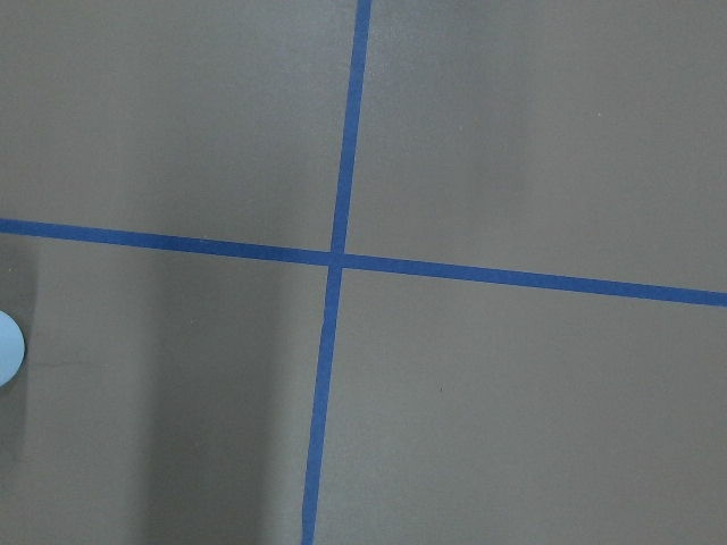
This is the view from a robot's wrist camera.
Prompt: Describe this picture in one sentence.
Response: Two blue lines cross on a plain grey surface, with part of a round, light blue object at the left edge.

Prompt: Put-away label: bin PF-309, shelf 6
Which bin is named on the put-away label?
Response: PF-309

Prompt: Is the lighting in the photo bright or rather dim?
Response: Rather dim

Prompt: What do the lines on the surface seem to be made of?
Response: Adhesive tape

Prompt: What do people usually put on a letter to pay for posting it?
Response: A postage stamp

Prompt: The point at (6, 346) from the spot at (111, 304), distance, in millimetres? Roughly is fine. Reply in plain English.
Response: The Euclidean distance from the point at (6, 346) to the spot at (111, 304) measures 69 mm.

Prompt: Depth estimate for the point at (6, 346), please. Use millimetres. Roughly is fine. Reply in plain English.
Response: The point at (6, 346) is at a depth of 345 mm.

